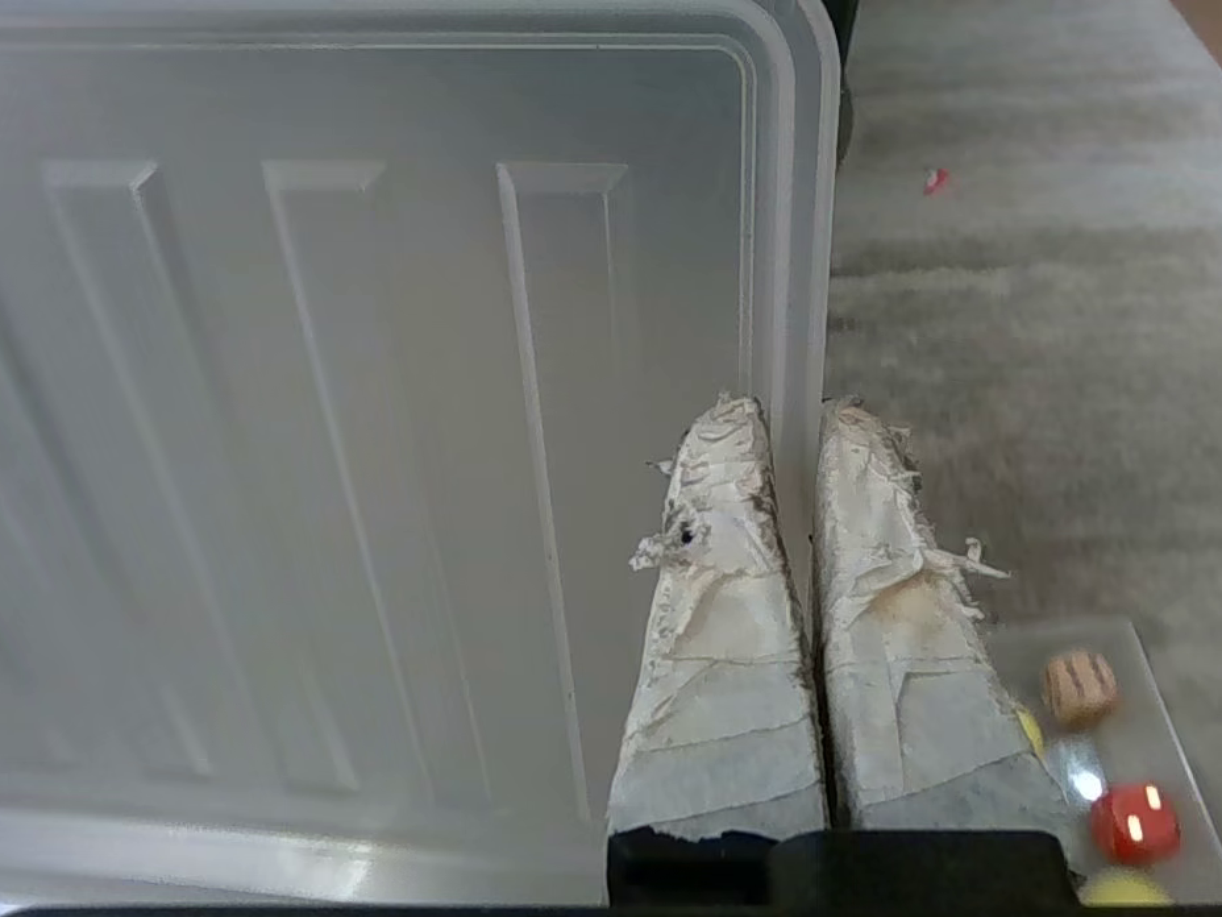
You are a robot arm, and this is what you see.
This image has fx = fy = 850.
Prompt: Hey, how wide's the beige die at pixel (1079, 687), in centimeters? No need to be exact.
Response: 6 cm.

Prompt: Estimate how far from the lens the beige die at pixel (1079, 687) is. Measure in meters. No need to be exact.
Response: 0.69 m.

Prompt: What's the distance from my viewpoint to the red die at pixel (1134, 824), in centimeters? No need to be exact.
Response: 63 cm.

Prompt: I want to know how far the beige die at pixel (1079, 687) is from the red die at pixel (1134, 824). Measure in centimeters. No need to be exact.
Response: 11 cm.

